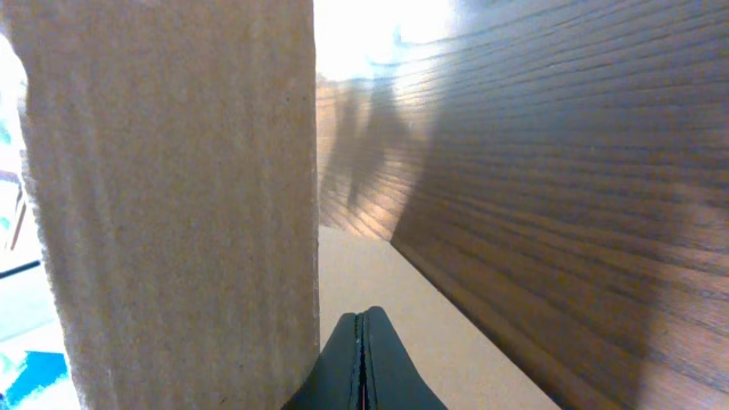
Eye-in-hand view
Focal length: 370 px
Is point [579, 49] farther from the camera than point [382, 350], or is it the other way around? -> point [579, 49]
Estimate the camera's range to point [636, 219]. -> about 5.2in
What's the distance from my viewpoint to point [699, 166]? -> about 4.7in
